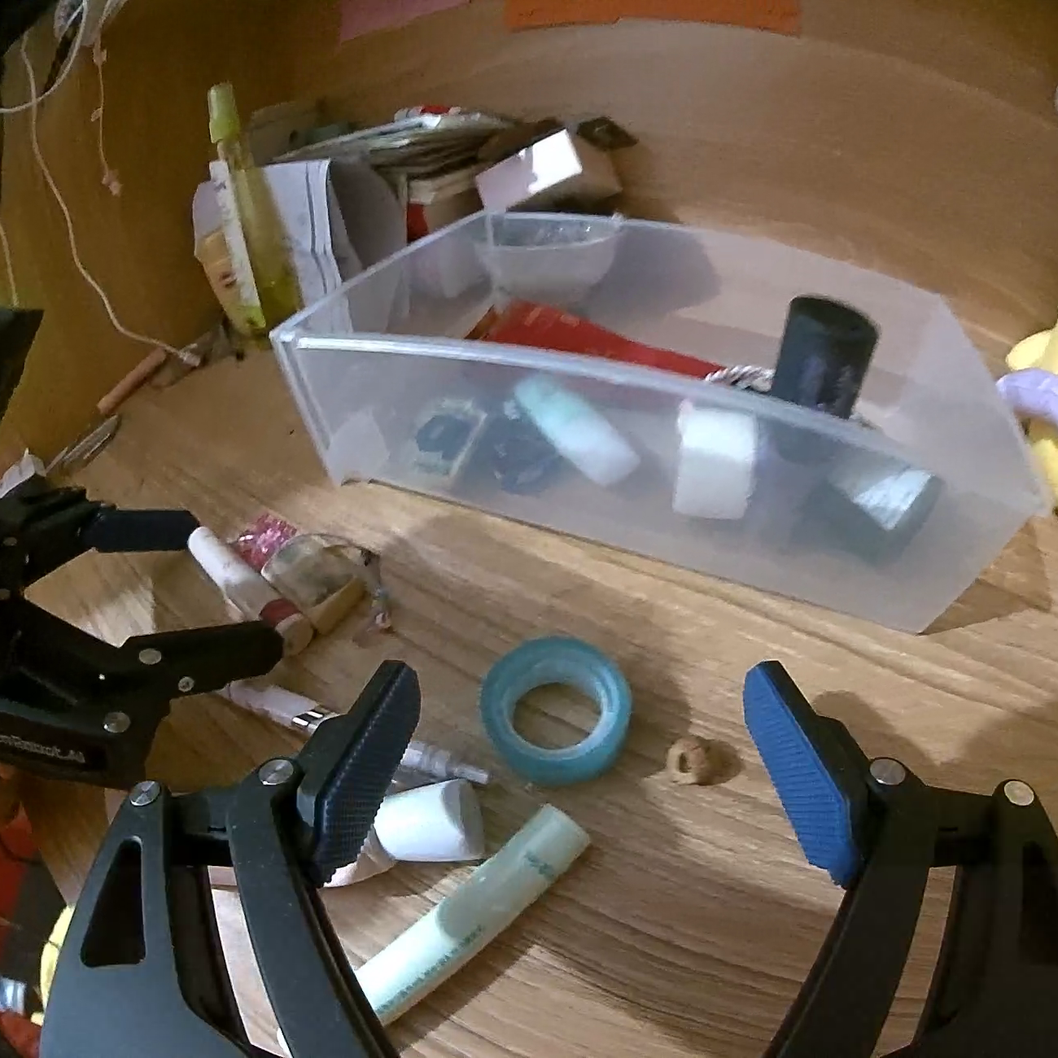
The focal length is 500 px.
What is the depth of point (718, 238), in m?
0.21
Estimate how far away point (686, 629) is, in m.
0.16
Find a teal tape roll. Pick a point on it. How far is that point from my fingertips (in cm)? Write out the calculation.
Where the fingertips would meet: pixel (584, 679), depth ≈ 12.9 cm
Teal tape roll: pixel (554, 659), depth ≈ 13.6 cm
Forward = object depth - fingertip depth = 13.6 - 12.9 = 0.7 cm
Right of the fingertips ≈ -0.8 cm
Down from the fingertips ≈ -0.4 cm
Straight-line distance = sqrt(forward^2 + right^2 + down^2) = sqrt(0.7^2 + (-0.8)^2 + (-0.4)^2) = 1.1 cm
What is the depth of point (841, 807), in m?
0.06
